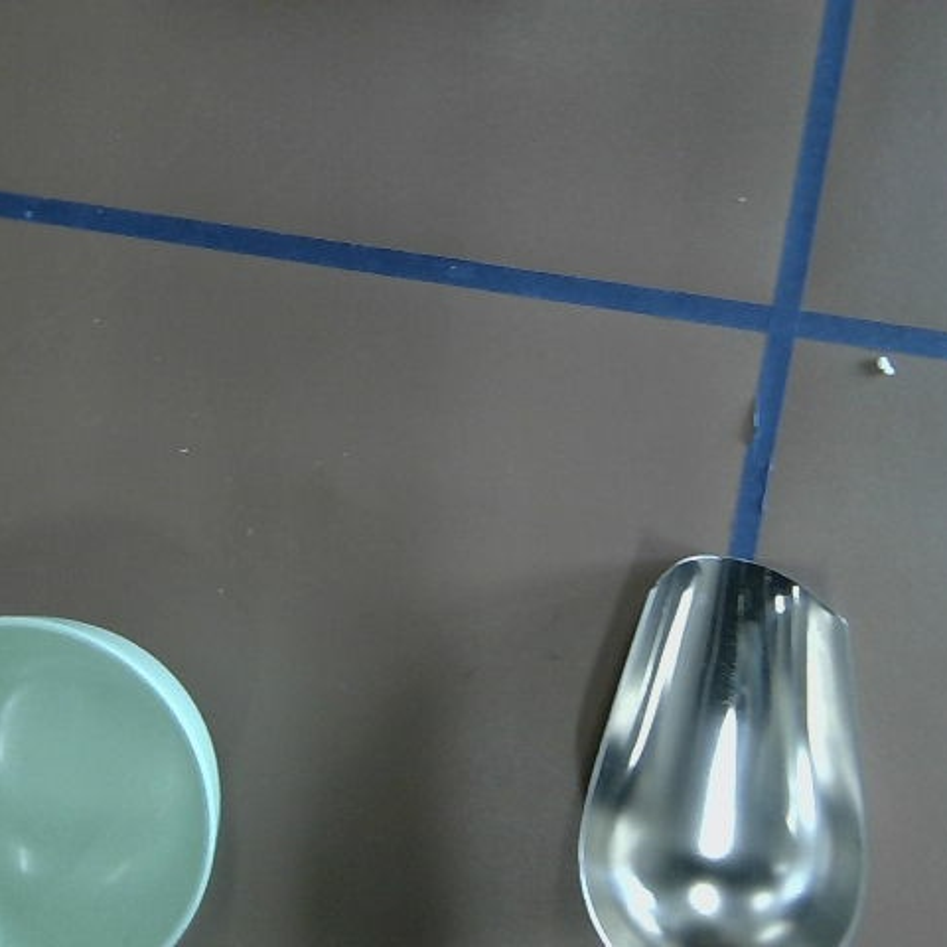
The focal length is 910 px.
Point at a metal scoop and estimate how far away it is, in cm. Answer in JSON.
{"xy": [721, 839], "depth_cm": 31.9}
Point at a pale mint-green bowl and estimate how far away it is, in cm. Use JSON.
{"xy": [24, 794], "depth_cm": 35.4}
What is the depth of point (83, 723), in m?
0.351
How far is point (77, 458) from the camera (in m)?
0.354
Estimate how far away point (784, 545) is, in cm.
33.8
